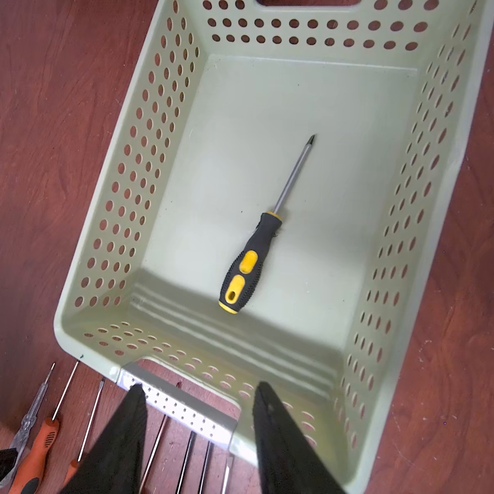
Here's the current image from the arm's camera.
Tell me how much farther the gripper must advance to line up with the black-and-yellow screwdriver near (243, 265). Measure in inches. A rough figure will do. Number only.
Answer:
5
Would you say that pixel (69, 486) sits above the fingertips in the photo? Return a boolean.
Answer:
False
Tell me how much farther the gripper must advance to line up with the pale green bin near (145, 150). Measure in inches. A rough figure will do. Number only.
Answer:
7
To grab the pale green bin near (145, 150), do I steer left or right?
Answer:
left
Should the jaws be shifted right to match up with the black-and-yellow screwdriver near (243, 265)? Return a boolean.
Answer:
True
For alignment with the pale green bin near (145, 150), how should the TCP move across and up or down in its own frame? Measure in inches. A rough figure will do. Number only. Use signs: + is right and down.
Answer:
-2, -2
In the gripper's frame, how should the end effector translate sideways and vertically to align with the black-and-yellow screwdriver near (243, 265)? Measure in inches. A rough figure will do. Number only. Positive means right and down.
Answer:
1, 1
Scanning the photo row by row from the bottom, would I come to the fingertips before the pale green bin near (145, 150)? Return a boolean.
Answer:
True
